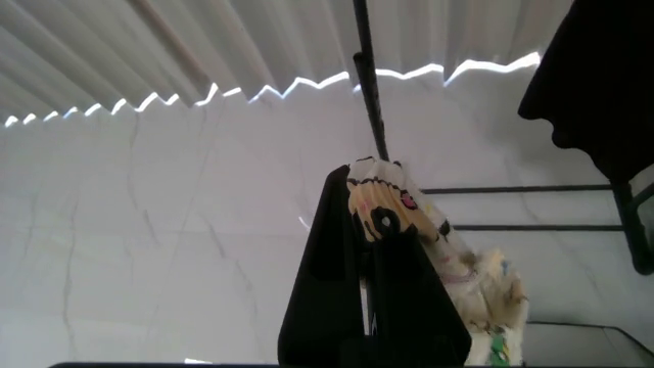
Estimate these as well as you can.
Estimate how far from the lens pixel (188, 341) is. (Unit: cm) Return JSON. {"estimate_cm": 119.9}
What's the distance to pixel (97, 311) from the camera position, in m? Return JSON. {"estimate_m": 1.362}
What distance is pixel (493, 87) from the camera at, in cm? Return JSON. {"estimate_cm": 134.3}
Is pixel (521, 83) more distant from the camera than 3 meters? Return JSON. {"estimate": false}
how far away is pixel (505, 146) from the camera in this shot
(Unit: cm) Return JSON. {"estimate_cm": 123.2}
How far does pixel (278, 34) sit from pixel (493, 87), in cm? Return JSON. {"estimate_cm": 91.9}
